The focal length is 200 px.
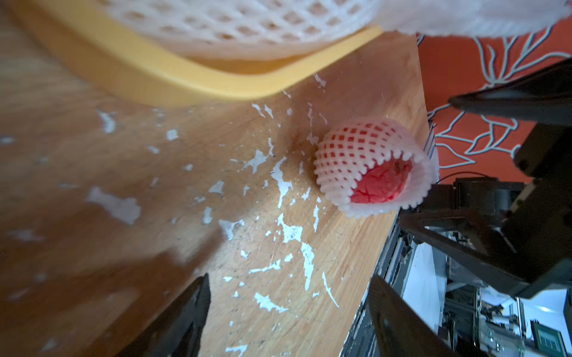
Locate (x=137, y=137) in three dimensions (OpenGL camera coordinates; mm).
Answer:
(-68, 15, -90)

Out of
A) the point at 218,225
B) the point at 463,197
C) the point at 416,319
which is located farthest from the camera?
the point at 463,197

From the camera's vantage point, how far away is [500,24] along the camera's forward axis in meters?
0.075

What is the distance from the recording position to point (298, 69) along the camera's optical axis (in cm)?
6.8

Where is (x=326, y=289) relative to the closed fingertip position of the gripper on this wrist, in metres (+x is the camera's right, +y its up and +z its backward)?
(0.035, -0.054, -0.095)

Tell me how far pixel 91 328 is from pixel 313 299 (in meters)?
0.147

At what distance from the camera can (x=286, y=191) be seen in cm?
15.5

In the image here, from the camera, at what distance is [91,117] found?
0.079m

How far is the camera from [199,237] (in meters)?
0.108

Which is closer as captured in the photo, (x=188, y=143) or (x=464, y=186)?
(x=188, y=143)

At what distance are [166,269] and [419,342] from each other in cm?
10.5

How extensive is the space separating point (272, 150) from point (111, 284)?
105mm

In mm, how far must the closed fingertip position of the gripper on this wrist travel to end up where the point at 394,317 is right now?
44

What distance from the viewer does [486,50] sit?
477mm

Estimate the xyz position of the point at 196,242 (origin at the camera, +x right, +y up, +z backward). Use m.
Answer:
(-0.050, -0.035, -0.107)

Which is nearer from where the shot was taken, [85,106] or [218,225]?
[85,106]

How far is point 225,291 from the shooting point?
0.118 metres

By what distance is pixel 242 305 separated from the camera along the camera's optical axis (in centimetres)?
12.6

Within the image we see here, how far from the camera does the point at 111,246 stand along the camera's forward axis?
83 mm

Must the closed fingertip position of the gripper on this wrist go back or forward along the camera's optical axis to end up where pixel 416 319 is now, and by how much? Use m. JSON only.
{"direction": "back", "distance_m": 0.027}

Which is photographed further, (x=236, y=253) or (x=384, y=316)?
(x=236, y=253)

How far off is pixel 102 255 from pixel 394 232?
36.6cm

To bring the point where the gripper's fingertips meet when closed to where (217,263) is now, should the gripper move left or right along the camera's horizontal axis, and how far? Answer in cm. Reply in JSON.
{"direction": "left", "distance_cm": 4.1}

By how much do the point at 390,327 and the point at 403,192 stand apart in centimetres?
9.8

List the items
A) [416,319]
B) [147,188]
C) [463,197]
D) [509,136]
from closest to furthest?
[416,319] → [147,188] → [463,197] → [509,136]

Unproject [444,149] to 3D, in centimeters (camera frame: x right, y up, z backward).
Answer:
(48.9, 6.7, -63.0)

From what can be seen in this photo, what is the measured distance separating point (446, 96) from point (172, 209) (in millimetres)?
717
